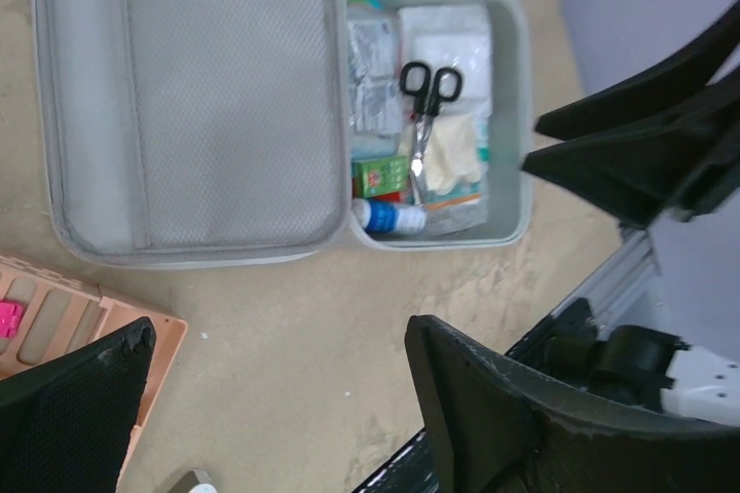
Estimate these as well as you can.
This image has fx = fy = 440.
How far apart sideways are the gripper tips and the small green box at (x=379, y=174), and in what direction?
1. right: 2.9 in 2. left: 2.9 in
1. right: 2.9 in
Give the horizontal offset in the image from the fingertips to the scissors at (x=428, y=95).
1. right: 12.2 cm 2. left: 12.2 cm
1. right: 12.2 cm
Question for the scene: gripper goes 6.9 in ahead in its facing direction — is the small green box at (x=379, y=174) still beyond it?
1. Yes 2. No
1. Yes
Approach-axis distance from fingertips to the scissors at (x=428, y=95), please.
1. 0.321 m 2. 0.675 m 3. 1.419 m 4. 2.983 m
1. 0.321 m
